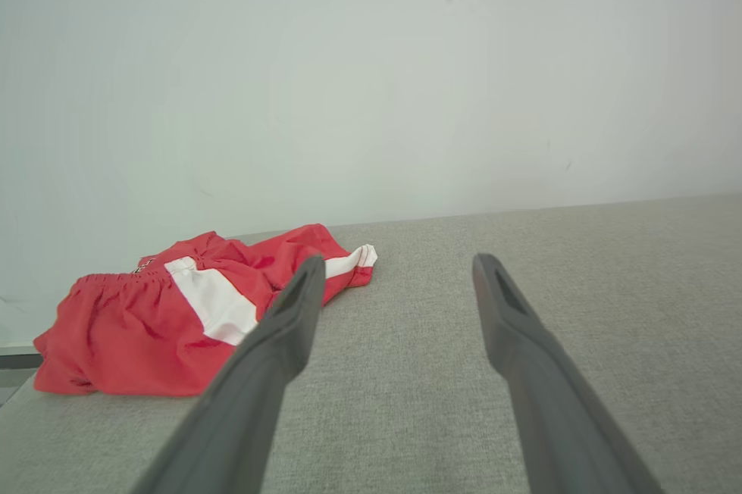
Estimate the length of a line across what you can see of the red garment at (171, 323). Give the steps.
Real size ≈ 26.6 cm
Edge pixels: (36, 373), (373, 249)
Size in pixels = √((373 - 36)² + (373 - 249)²) = 359 px
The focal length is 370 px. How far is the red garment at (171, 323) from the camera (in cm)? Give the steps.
Distance = focal length · real size / size in pixels = 370 · 26.6 / 359 = 27.4 cm
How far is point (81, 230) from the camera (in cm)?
61.2
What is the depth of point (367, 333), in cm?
26.7
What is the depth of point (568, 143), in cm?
56.5
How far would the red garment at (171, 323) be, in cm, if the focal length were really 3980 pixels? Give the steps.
Distance = focal length · real size / size in pixels = 3980 · 26.6 / 359 = 294.9 cm
